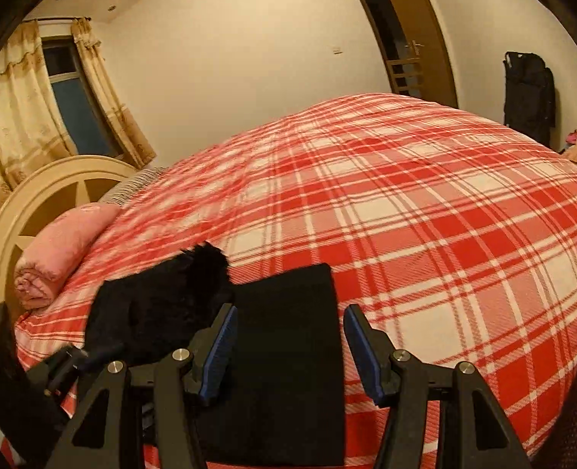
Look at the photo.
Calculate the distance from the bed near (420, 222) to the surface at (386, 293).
0.102 meters
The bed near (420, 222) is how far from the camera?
0.229 meters
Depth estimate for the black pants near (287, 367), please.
0.150 meters
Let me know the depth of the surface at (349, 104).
0.996 meters
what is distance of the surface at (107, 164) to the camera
1.324 meters
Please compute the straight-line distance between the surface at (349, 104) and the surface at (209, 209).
0.903 meters
